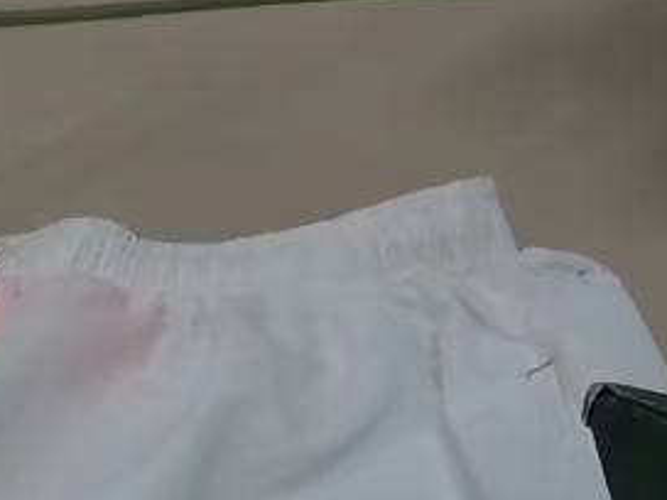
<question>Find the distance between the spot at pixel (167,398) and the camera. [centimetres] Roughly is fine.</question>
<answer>25 centimeters</answer>
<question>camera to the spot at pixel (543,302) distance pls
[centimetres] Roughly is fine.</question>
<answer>29 centimeters</answer>
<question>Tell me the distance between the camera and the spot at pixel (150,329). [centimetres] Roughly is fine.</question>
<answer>27 centimeters</answer>
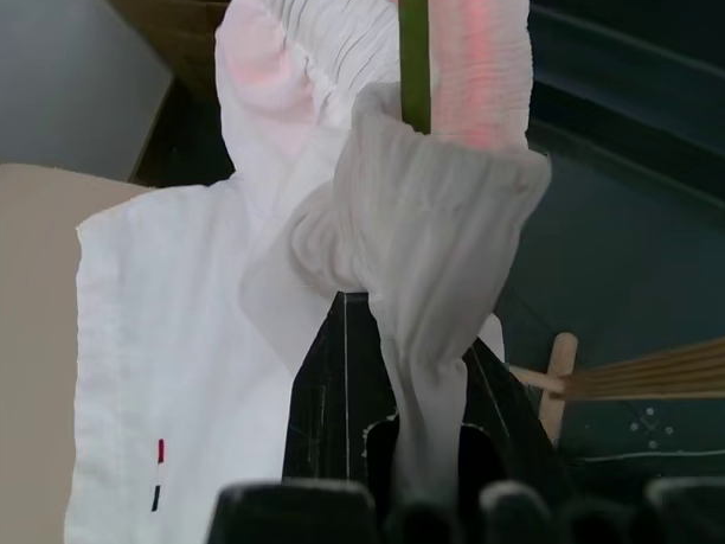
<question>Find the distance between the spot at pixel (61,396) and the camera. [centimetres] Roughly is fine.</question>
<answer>31 centimeters</answer>
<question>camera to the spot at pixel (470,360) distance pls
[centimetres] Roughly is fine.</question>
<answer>7 centimeters</answer>
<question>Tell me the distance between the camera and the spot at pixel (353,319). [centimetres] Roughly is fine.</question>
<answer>7 centimeters</answer>
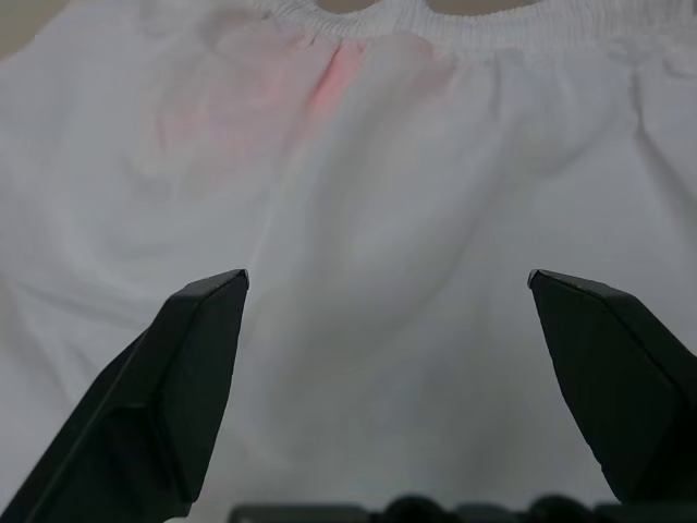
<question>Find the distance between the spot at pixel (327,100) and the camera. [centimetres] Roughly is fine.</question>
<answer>19 centimeters</answer>
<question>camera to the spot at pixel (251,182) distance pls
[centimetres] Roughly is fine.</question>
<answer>17 centimeters</answer>
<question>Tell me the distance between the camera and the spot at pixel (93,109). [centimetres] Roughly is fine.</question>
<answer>21 centimeters</answer>
